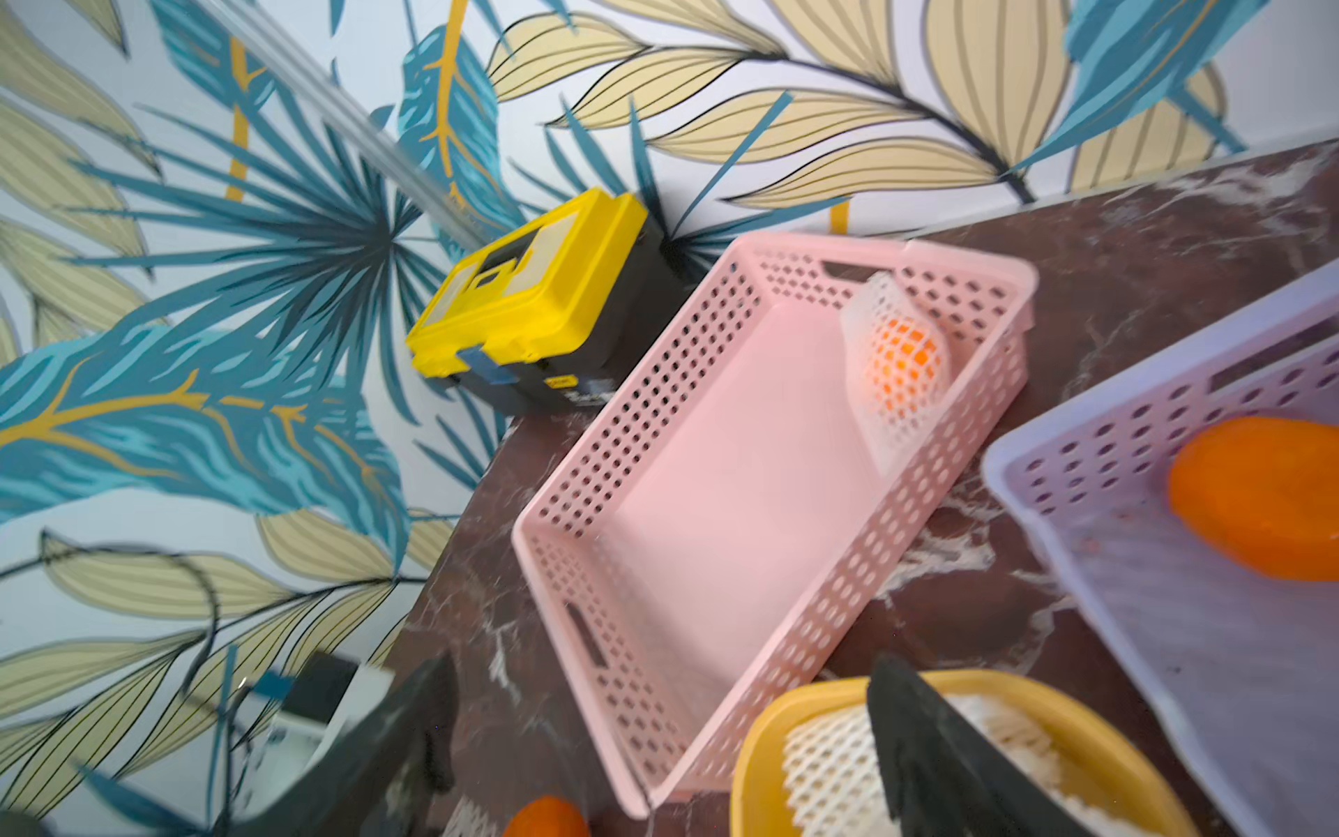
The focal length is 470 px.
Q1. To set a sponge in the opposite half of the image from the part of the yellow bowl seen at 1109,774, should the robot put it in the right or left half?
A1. left

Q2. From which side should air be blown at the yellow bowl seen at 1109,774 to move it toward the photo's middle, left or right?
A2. right

